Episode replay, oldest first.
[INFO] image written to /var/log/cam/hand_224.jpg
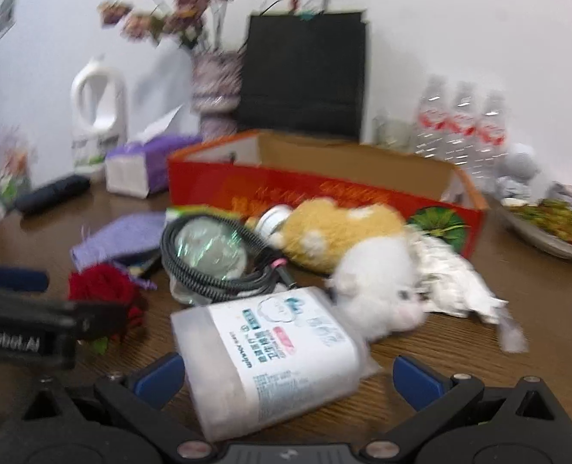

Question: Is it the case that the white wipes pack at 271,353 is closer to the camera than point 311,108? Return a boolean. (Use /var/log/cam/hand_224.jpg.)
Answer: True

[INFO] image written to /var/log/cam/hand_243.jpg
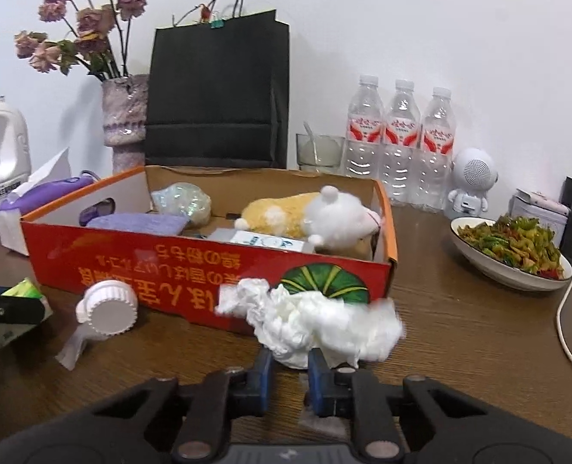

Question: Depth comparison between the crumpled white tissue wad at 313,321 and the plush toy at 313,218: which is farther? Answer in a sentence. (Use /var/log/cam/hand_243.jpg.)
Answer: The more distant is the plush toy.

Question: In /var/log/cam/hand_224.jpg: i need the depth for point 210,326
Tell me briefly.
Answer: About 0.145 meters.

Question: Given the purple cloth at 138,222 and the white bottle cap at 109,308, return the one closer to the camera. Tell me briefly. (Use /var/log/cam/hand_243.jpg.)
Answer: The white bottle cap, it seems.

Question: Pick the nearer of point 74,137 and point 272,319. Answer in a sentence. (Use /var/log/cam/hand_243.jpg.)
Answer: Point 272,319 is closest.

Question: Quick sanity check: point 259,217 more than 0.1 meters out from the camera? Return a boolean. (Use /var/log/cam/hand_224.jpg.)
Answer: True

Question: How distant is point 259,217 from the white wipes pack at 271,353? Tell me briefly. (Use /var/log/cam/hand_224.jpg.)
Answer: 0.206 meters or so.

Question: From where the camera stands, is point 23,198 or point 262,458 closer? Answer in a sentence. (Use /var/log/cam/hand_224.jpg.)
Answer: Pretty sure it's point 262,458.

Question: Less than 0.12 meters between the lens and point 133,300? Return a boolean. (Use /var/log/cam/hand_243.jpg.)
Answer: False

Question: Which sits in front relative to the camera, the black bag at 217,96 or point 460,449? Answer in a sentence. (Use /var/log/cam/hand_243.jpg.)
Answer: I'd say point 460,449.

